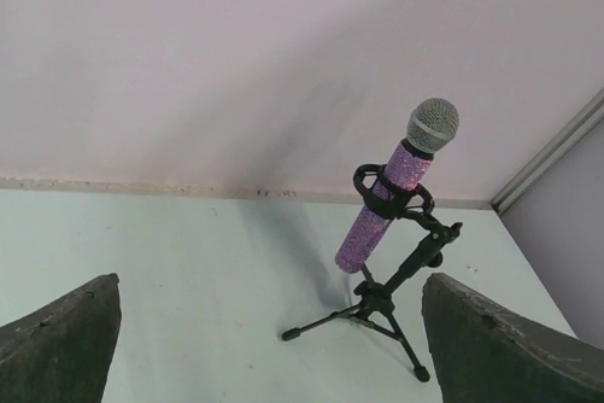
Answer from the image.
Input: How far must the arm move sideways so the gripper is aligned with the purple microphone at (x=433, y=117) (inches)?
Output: Right by 6.4 in
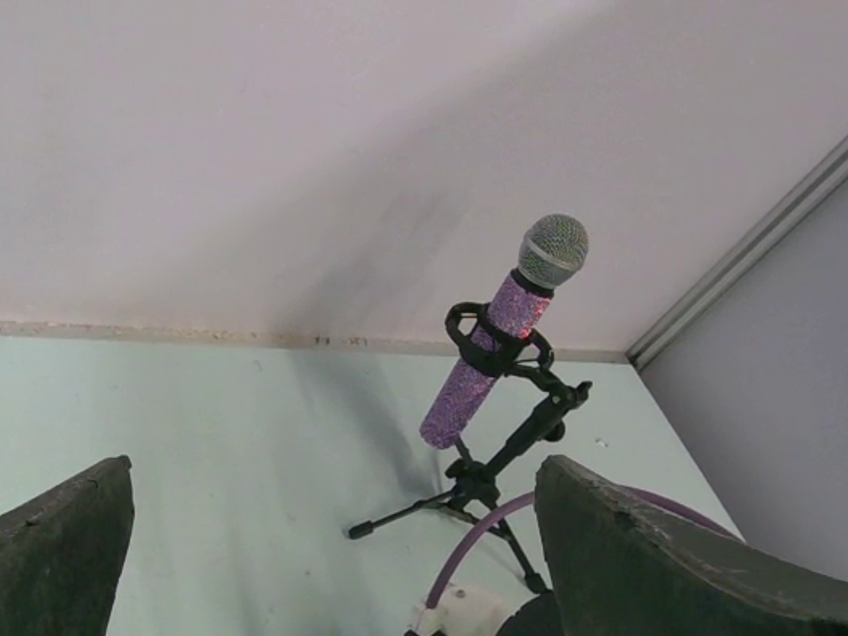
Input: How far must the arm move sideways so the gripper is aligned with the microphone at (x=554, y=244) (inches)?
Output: Right by 6.5 in
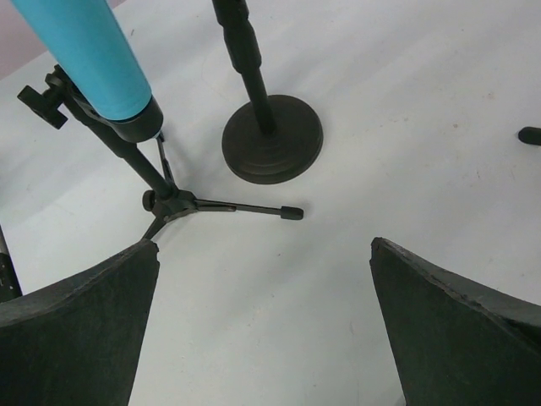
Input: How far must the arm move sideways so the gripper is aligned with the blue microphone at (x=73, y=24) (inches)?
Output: Left by 2.9 in
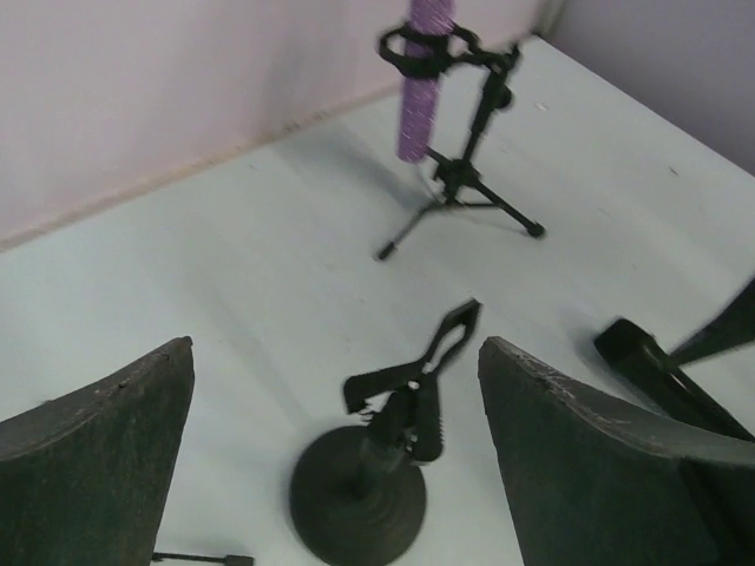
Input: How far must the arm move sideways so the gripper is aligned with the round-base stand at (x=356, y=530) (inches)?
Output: Right by 0.5 in
